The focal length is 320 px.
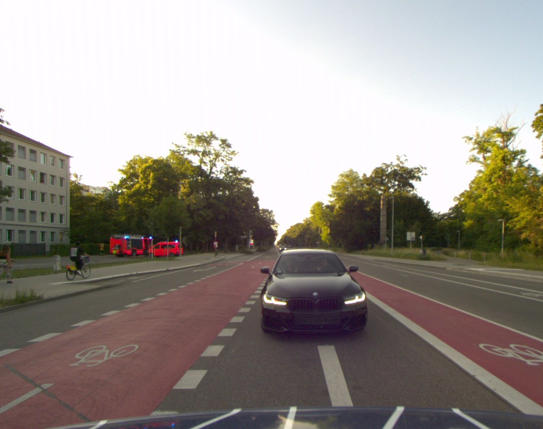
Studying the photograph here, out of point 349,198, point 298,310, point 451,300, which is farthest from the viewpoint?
point 349,198

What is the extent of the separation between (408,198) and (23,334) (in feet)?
217

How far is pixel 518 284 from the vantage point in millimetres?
13399

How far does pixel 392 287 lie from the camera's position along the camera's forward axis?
1204 cm

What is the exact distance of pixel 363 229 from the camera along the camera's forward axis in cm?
6311

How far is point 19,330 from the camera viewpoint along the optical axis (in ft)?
22.9

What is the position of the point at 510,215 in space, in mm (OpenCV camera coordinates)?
(25873, 78, 32440)

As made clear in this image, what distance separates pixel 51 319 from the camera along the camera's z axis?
8.02 m

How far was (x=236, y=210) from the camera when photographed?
2220 inches

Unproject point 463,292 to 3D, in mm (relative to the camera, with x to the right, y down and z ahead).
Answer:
(7032, 2833, 10806)

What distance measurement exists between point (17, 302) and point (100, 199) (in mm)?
71475

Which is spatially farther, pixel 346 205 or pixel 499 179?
pixel 346 205

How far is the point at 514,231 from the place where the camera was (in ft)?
106

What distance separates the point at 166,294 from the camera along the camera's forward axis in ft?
37.5

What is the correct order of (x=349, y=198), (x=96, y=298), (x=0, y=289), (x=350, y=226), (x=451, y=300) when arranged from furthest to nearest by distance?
(x=349, y=198) → (x=350, y=226) → (x=0, y=289) → (x=96, y=298) → (x=451, y=300)

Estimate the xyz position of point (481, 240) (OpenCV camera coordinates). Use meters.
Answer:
(32.81, 4.10, 46.81)

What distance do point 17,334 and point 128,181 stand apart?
7027 cm

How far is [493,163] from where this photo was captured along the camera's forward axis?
4430cm

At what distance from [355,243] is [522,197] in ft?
118

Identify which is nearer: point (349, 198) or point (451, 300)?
point (451, 300)

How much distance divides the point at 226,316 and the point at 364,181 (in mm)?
66926

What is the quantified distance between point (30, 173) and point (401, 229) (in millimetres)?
63171

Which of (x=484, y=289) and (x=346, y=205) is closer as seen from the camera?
(x=484, y=289)
